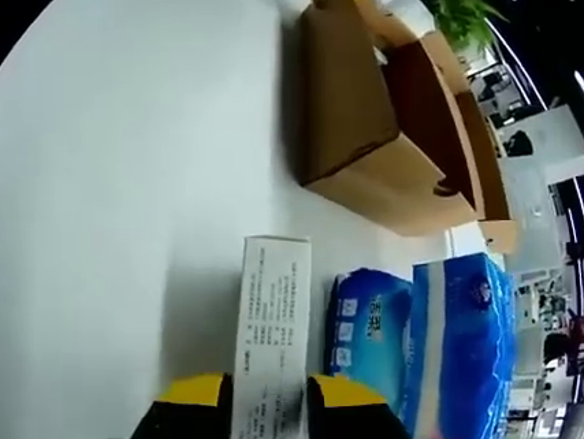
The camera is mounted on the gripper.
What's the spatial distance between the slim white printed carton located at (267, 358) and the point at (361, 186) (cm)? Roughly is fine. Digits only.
15
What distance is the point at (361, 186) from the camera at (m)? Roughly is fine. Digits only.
0.21
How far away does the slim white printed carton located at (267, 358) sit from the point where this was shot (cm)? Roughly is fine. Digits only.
9
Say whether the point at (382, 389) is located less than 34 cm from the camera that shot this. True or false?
True
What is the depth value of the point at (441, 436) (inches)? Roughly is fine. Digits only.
4
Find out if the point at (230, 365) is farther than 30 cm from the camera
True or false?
False
